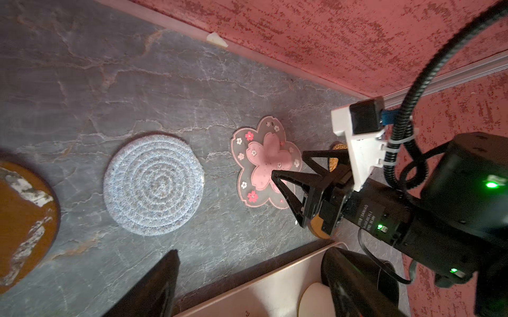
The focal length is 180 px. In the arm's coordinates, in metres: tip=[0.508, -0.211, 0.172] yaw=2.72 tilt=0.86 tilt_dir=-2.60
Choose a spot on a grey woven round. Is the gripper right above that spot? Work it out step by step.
Grey woven round: pixel (154, 177)
Where the gripper would land: (184, 224)
Gap right in the image ≈ -0.037 m
Gap up in the image ≈ 0.050 m
Image right, in the arm's axes = (cos(yaw), sin(yaw)) = (cos(2.72), sin(2.72)) = (-0.912, 0.409)
Image up, in the arm's axes = (-sin(yaw), cos(yaw)) = (-0.409, -0.912)
Move = gap right · image right + gap up · image up = -0.037 · (-0.912, 0.409) + 0.050 · (-0.409, -0.912) = (0.013, -0.061) m
New position = tip + move = (0.508, -0.211) + (0.013, -0.061) = (0.521, -0.272) m
Length of the move = √(0.013² + (-0.061)²) = 0.062 m
Lined up (within 0.02 m)? 0.062 ≥ 0.02, so no
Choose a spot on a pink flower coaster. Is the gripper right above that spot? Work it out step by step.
Pink flower coaster: pixel (262, 150)
Where the gripper would land: (184, 224)
Gap right in the image ≈ 0.121 m
Gap up in the image ≈ 0.102 m
Image right, in the arm's axes = (cos(yaw), sin(yaw)) = (cos(2.72), sin(2.72)) = (-0.912, 0.409)
Image up, in the arm's axes = (-sin(yaw), cos(yaw)) = (-0.409, -0.912)
Move = gap right · image right + gap up · image up = 0.121 · (-0.912, 0.409) + 0.102 · (-0.409, -0.912) = (-0.152, -0.044) m
New position = tip + move = (0.508, -0.211) + (-0.152, -0.044) = (0.356, -0.255) m
Length of the move = √((-0.152)² + (-0.044)²) = 0.158 m
Lined up (within 0.02 m)? 0.158 ≥ 0.02, so no
